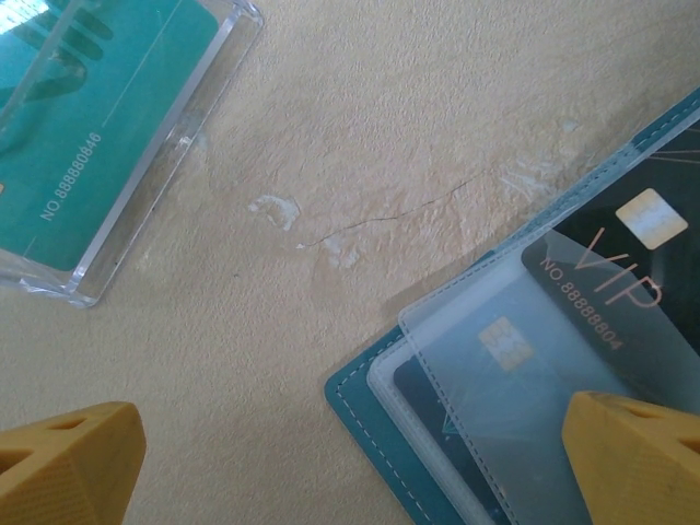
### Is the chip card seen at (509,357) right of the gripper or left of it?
Right.

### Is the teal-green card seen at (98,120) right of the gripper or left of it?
Left.

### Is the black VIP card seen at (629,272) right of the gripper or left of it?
Right.

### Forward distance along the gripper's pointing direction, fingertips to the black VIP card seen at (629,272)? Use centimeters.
Approx. 1.5 centimeters.

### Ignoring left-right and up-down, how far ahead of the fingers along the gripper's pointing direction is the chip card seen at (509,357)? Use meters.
Approx. 0.011 meters.

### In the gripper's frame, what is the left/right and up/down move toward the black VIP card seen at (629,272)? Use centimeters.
6.3 centimeters to the right, 2.8 centimeters up.

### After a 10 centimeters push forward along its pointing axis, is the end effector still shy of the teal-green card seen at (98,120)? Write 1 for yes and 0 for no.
0

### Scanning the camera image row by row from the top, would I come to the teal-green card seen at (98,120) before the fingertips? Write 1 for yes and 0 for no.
1.

